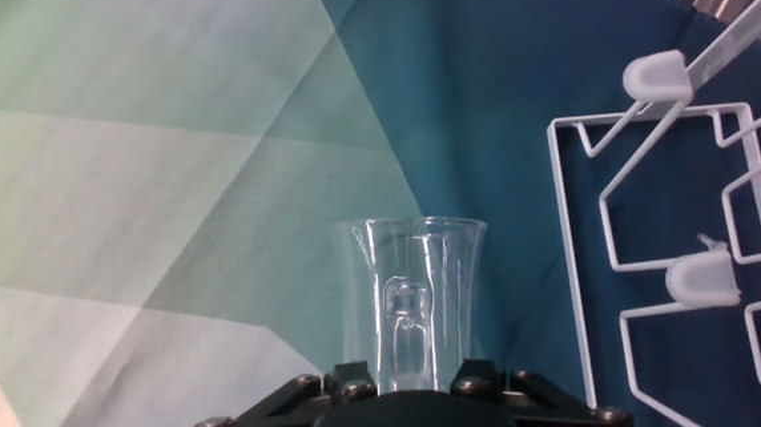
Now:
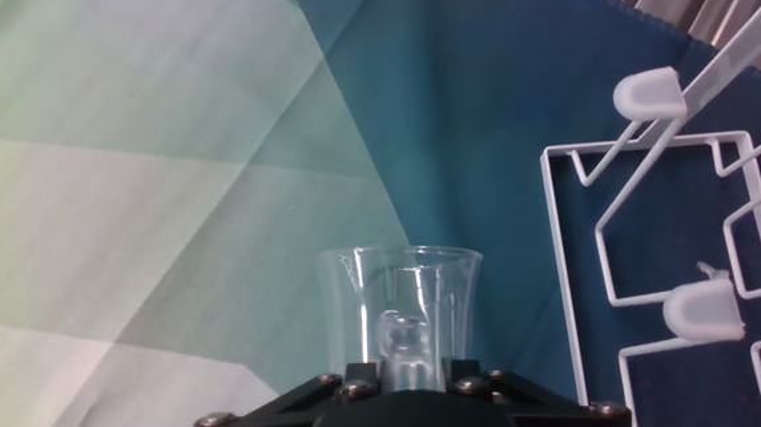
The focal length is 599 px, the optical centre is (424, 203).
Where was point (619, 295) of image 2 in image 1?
[621, 262]
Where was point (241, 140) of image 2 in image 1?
[257, 112]
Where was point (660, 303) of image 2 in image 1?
[661, 271]
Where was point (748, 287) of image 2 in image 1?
[744, 253]
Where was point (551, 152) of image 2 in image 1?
[558, 124]
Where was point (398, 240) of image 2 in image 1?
[409, 208]
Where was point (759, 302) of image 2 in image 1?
[753, 267]
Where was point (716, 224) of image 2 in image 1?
[715, 192]
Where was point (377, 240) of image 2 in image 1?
[388, 208]
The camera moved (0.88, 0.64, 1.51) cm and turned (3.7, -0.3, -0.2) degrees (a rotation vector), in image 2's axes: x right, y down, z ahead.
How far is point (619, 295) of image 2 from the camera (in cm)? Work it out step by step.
In image 1: (621, 262)
Lens distortion: small
Corrected for the turn = (621, 262) rotated by (-3.7, 0.3, 0.2) degrees = (626, 302)
Disparity in x = 626 - 619 = 7 px, too small to triangulate
Depth: about 36.0 cm
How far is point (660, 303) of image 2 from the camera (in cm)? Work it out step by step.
In image 1: (661, 271)
Lens distortion: small
Corrected for the turn = (661, 271) rotated by (-3.7, 0.3, 0.2) degrees = (667, 312)
Disparity in y = 312 - 303 = 9 px, too small to triangulate
Depth: about 35.9 cm
